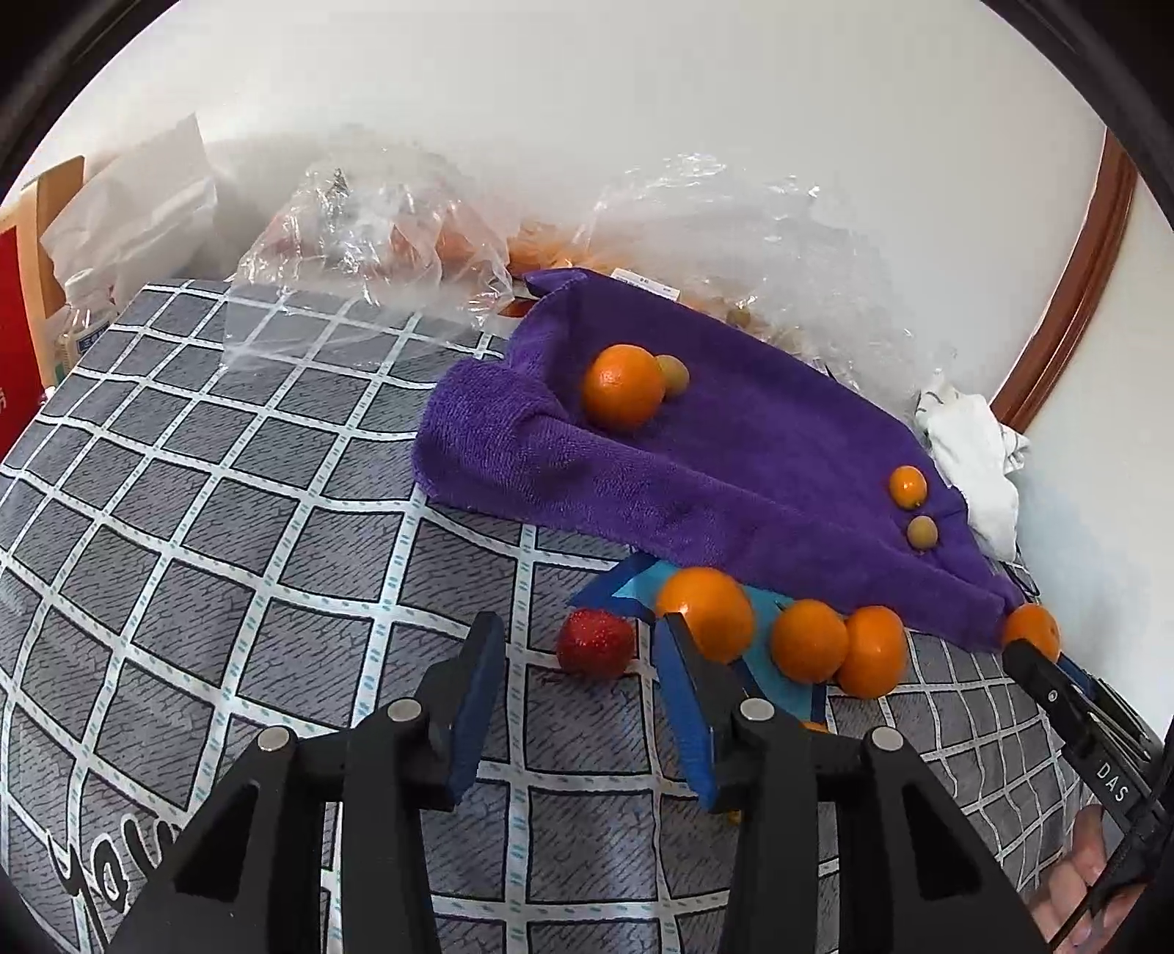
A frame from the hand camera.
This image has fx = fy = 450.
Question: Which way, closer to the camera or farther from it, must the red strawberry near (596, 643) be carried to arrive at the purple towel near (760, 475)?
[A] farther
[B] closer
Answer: [A]

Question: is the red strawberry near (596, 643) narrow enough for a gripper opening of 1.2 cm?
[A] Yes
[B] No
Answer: [B]

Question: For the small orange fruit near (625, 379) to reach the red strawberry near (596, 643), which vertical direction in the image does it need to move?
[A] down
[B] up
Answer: [A]

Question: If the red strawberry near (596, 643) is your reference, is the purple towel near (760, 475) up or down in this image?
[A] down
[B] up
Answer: [B]

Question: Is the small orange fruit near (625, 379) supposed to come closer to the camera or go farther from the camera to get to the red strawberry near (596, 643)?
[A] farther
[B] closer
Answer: [B]

